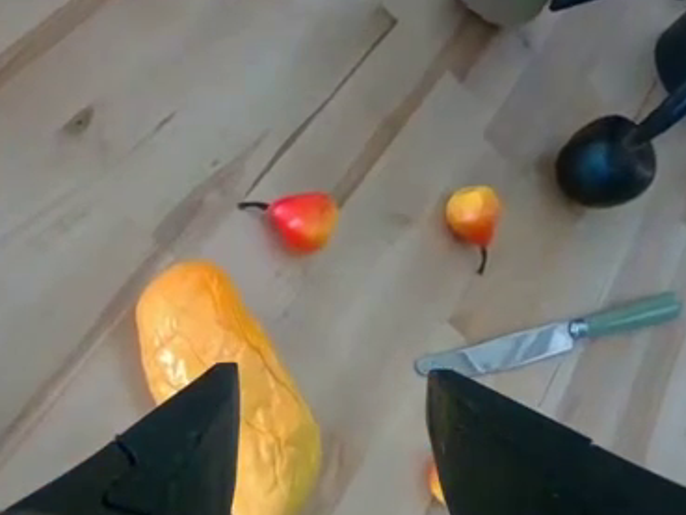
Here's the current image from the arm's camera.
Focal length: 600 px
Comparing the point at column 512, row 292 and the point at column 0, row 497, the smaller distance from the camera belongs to the point at column 0, row 497.
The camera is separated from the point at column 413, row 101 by 38.1 cm.
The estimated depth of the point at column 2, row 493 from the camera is 22.4 cm.
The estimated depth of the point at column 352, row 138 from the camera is 35.2 cm.
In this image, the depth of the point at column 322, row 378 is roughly 30.3 cm.
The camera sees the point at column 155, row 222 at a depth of 28.4 cm.
